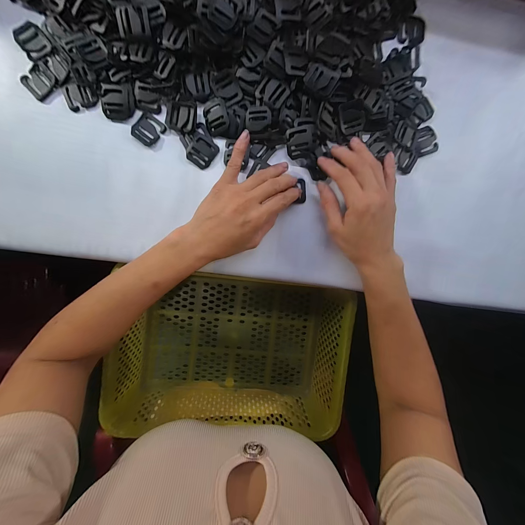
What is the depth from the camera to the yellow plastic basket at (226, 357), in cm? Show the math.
Edges: (103, 358), (348, 362)
Actual span across the line of sight: about 40.5 cm
Span in pixels = sqrt((348 - 103)^2 + (362 - 358)^2) = 245 px
Focal length: about 230 px
Depth = focal length * actual span / span in pixels = 230 * 40.5 / 245 = 38.0 cm
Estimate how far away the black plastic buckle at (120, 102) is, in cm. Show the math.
Edges: (118, 84), (118, 122)
Actual span across the line of sight: about 4.4 cm
Span in pixels = 122 - 84 = 38 px
Depth = focal length * actual span / span in pixels = 230 * 4.4 / 38 = 26.6 cm
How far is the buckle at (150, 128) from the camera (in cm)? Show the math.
Edges: (137, 120), (159, 139)
Actual span across the line of sight: about 3.4 cm
Span in pixels = sqrt((159 - 137)^2 + (139 - 120)^2) = 29 px
Depth = focal length * actual span / span in pixels = 230 * 3.4 / 29 = 27.0 cm
